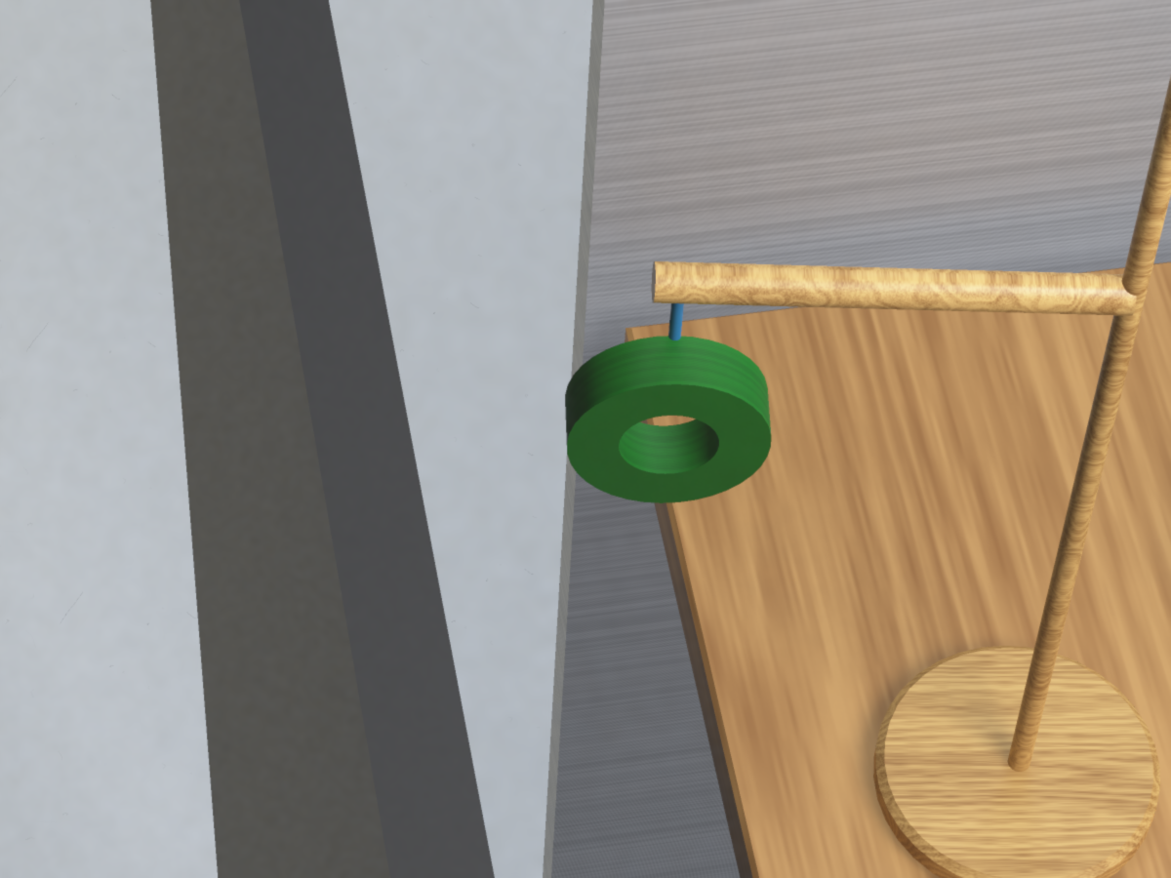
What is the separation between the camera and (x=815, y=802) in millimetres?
1480

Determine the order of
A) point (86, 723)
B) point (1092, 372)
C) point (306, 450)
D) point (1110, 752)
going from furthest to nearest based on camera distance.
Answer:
point (86, 723), point (1092, 372), point (1110, 752), point (306, 450)

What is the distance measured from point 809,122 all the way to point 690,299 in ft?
1.147

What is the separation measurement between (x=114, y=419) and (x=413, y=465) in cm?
173.7

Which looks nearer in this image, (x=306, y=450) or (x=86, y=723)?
(x=306, y=450)

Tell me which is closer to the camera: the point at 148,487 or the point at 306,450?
the point at 306,450

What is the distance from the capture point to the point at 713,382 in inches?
49.25

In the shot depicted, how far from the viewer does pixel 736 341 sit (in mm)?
1602

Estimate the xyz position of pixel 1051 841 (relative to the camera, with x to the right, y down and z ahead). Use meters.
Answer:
(0.169, 0.146, 1.457)

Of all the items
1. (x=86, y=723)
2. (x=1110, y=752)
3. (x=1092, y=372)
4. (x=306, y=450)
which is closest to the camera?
(x=306, y=450)

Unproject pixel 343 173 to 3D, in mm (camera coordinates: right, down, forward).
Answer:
(-53, -58, 880)

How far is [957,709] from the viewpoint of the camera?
1.489 m

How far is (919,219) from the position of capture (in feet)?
5.353

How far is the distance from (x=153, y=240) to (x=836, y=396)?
1.123m

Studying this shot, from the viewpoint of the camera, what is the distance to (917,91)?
5.131ft

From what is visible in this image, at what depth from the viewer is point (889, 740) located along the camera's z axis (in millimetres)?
1480

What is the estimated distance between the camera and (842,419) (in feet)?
5.188

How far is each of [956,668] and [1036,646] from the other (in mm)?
93

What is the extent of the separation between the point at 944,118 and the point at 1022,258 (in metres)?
0.107

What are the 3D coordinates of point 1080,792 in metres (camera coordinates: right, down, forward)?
(0.182, 0.130, 1.470)

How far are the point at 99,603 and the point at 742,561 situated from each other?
0.999 m

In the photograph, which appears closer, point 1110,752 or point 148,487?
point 1110,752

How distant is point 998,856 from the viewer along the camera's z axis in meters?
1.453
